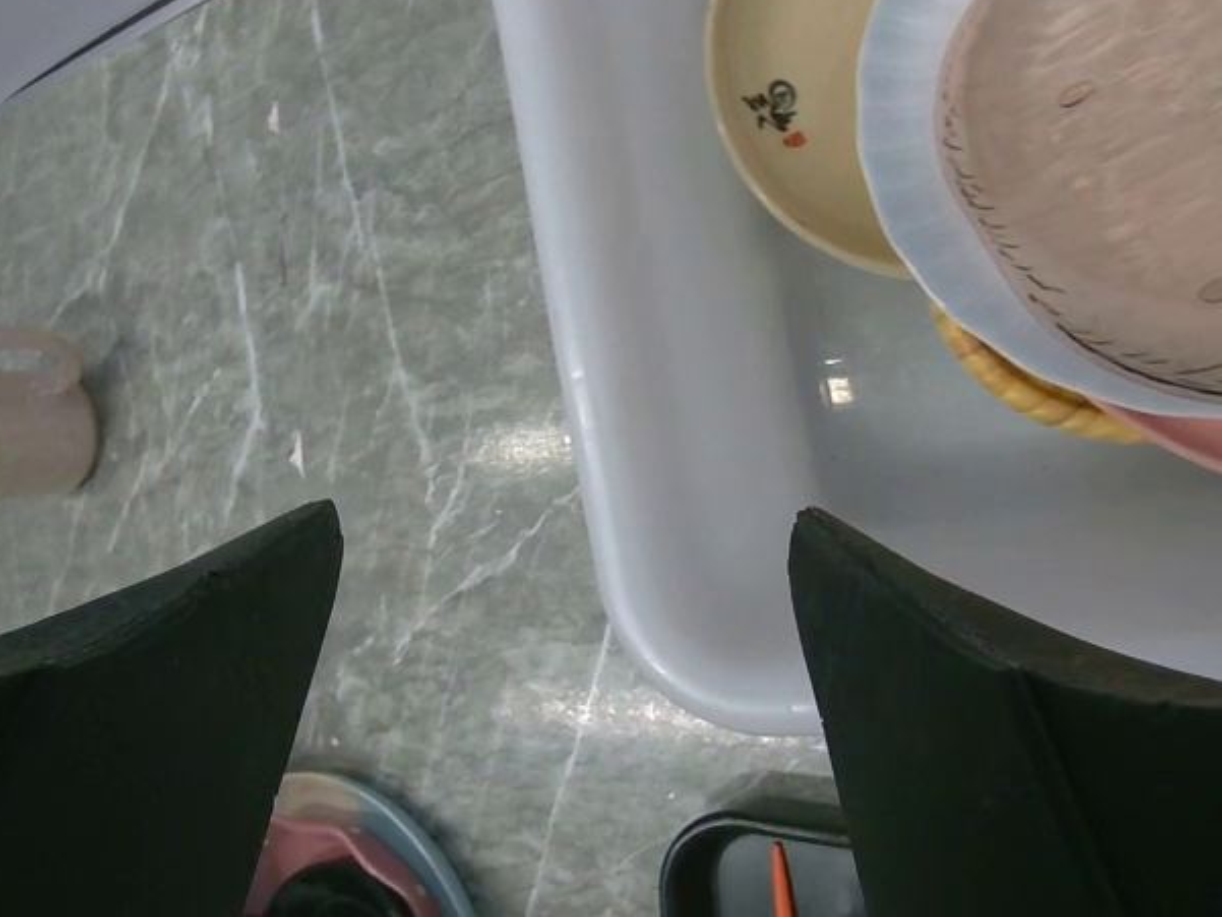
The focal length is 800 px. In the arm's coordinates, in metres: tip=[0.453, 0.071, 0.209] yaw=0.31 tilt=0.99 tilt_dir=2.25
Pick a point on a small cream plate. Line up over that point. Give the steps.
Small cream plate: pixel (789, 1)
Spot straight below the gripper: (809, 482)
Error right in the picture ≈ 0.006 m (as if seen from straight overhead; perspective puts the point's pixel left of the landing spot)
Error up in the picture ≈ 0.166 m
Picture right, in the arm's axes = (cos(yaw), sin(yaw)) = (cos(0.31), sin(0.31)) = (0.952, 0.305)
Picture up, in the arm's axes = (-sin(yaw), cos(yaw)) = (-0.305, 0.952)
Move = error right * picture right + error up * picture up = 0.006 * (0.952, 0.305) + 0.166 * (-0.305, 0.952) = (-0.045, 0.160) m
Target = tip + move = (0.453, 0.071) + (-0.045, 0.160) = (0.408, 0.231) m
Length of the move = sqrt((-0.045)^2 + 0.160^2) = 0.166 m
Lined up before the move (within 0.02 m)? 0.166 >= 0.02, so no
